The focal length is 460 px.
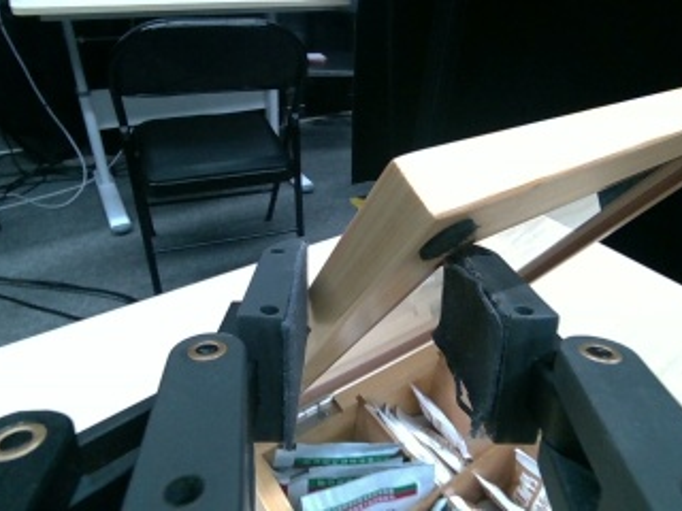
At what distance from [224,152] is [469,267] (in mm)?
1228

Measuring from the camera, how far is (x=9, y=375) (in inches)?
14.47

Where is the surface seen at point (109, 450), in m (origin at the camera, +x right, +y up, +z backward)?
(-0.032, -0.027, -0.064)

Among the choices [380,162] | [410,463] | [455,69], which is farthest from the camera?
[380,162]

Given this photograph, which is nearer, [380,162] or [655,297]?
[655,297]

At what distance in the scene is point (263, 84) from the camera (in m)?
1.131

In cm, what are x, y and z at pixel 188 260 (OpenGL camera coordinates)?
(-50.4, -1.7, -153.0)

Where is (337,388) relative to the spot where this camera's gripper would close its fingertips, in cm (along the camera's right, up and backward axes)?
(-1.1, -7.5, -17.4)

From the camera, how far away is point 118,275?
1437 millimetres

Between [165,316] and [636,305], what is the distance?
1.584ft

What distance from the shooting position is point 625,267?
54.9cm

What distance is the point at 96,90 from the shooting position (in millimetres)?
1658

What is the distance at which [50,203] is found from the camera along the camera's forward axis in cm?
174.8

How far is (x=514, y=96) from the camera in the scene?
52.61 inches

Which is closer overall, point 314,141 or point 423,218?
point 423,218

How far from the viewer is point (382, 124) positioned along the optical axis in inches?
63.95

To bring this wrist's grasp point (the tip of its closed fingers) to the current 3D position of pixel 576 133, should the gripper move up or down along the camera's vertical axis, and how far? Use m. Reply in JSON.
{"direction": "up", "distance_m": 0.030}

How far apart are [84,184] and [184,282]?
2.571 feet

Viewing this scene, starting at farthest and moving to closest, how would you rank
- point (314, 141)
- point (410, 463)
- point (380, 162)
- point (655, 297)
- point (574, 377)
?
point (314, 141) > point (380, 162) > point (655, 297) > point (410, 463) > point (574, 377)

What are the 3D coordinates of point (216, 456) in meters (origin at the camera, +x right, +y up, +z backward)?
(-0.014, -0.022, -0.051)

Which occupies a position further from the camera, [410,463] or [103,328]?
[103,328]

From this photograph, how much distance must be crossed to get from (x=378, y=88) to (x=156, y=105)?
71.7 cm

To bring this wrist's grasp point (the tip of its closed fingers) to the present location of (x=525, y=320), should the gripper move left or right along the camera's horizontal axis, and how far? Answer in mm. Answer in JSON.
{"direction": "right", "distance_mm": 20}

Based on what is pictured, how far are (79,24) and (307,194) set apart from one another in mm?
979

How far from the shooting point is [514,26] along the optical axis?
4.171ft

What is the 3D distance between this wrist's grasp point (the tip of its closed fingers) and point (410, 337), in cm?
22.0

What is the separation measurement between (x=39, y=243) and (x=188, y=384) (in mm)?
1782
